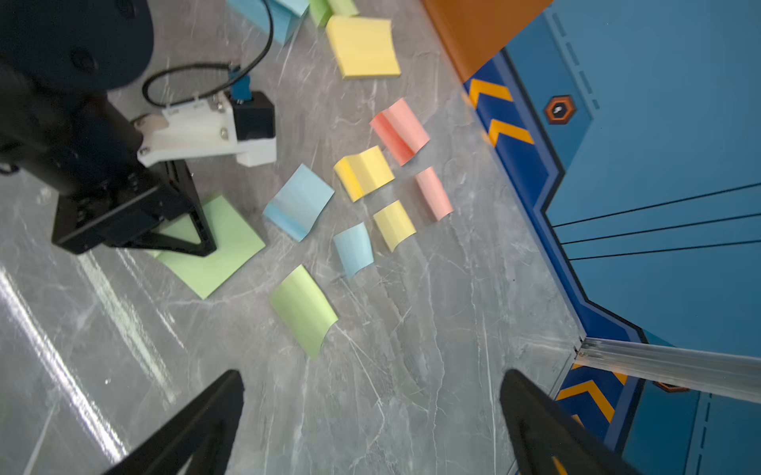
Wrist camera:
> What's the depth to the table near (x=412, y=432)?
A: 14 inches
B: 6 inches
C: 9 inches
A
> The curled green page — how long is it?
A: 3 inches
B: 5 inches
A
